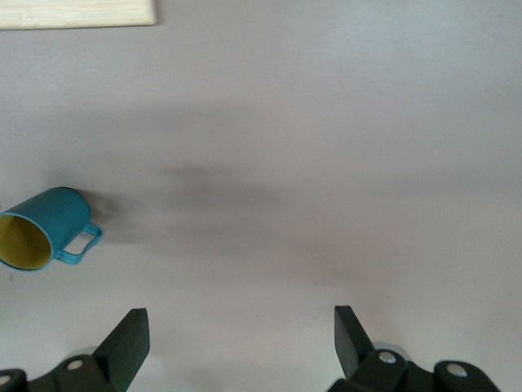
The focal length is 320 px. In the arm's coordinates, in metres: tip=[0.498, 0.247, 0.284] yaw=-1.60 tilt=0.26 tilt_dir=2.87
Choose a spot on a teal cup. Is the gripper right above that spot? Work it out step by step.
Teal cup: at (42, 224)
Spot straight below the gripper: (265, 166)
Offset right in the image ~ -0.257 m
Offset up in the image ~ -0.044 m
Image right, in the arm's axes = (cos(yaw), sin(yaw)) = (cos(-1.60), sin(-1.60)) = (-0.029, -1.000)
Image up, in the arm's axes = (-sin(yaw), cos(yaw)) = (1.000, -0.029)
Move = offset right * image right + offset up * image up = -0.257 * (-0.029, -1.000) + (-0.044) * (1.000, -0.029) = (-0.037, 0.258) m
Target = tip + move = (0.498, 0.247) + (-0.037, 0.258) = (0.461, 0.505) m
Length of the move = sqrt((-0.037)**2 + 0.258**2) = 0.261 m
Lined up (within 0.02 m)? 0.261 >= 0.02, so no
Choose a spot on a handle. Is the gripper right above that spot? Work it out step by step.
Handle: at (91, 229)
Spot straight below the gripper: (265, 166)
Offset right in the image ~ -0.251 m
Offset up in the image ~ -0.087 m
Image right, in the arm's axes = (cos(yaw), sin(yaw)) = (cos(-1.60), sin(-1.60)) = (-0.029, -1.000)
Image up, in the arm's axes = (-sin(yaw), cos(yaw)) = (1.000, -0.029)
Move = offset right * image right + offset up * image up = -0.251 * (-0.029, -1.000) + (-0.087) * (1.000, -0.029) = (-0.080, 0.254) m
Target = tip + move = (0.498, 0.247) + (-0.080, 0.254) = (0.418, 0.501) m
Length of the move = sqrt((-0.080)**2 + 0.254**2) = 0.266 m
Lined up (within 0.02 m)? 0.266 >= 0.02, so no
